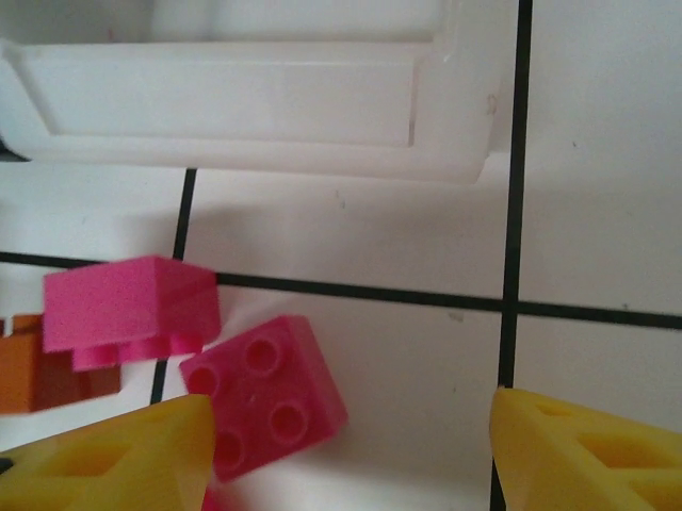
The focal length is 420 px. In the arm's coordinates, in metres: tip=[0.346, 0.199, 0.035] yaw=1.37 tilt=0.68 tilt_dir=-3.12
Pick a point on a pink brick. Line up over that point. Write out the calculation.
Pink brick: pixel (266, 378)
Where the gripper would land: (364, 401)
Error right in the image ~ -0.020 m
Error up in the image ~ 0.008 m
Image right, in the arm's axes = (cos(yaw), sin(yaw)) = (cos(1.37), sin(1.37)) = (0.199, 0.980)
Image up, in the arm's axes = (-sin(yaw), cos(yaw)) = (-0.980, 0.199)
Move = error right * image right + error up * image up = -0.020 * (0.199, 0.980) + 0.008 * (-0.980, 0.199) = (-0.012, -0.018) m
New position = tip + move = (0.346, 0.199) + (-0.012, -0.018) = (0.334, 0.181) m
Distance to move = sqrt((-0.012)**2 + (-0.018)**2) = 0.022 m
Lined up before moving (within 0.02 m)? 0.022 >= 0.02, so no
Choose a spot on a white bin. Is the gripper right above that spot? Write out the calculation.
White bin: pixel (348, 87)
Where the gripper would land: (364, 401)
Error right in the image ~ 0.005 m, ignoring height (the point only appears left of the landing spot because of the viewpoint)
Error up in the image ~ 0.066 m
Image right, in the arm's axes = (cos(yaw), sin(yaw)) = (cos(1.37), sin(1.37)) = (0.199, 0.980)
Image up, in the arm's axes = (-sin(yaw), cos(yaw)) = (-0.980, 0.199)
Move = error right * image right + error up * image up = 0.005 * (0.199, 0.980) + 0.066 * (-0.980, 0.199) = (-0.064, 0.018) m
New position = tip + move = (0.346, 0.199) + (-0.064, 0.018) = (0.282, 0.217) m
Distance to move = sqrt((-0.064)**2 + 0.018**2) = 0.066 m
Lined up (within 0.02 m)? 0.066 >= 0.02, so no
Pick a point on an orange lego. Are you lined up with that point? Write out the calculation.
Orange lego: pixel (38, 380)
Where the gripper would land: (364, 401)
Error right in the image ~ -0.076 m
Error up in the image ~ 0.008 m
Image right, in the arm's axes = (cos(yaw), sin(yaw)) = (cos(1.37), sin(1.37)) = (0.199, 0.980)
Image up, in the arm's axes = (-sin(yaw), cos(yaw)) = (-0.980, 0.199)
Move = error right * image right + error up * image up = -0.076 * (0.199, 0.980) + 0.008 * (-0.980, 0.199) = (-0.023, -0.073) m
New position = tip + move = (0.346, 0.199) + (-0.023, -0.073) = (0.323, 0.126) m
Distance to move = sqrt((-0.023)**2 + (-0.073)**2) = 0.077 m
Lined up (within 0.02 m)? 0.077 >= 0.02, so no
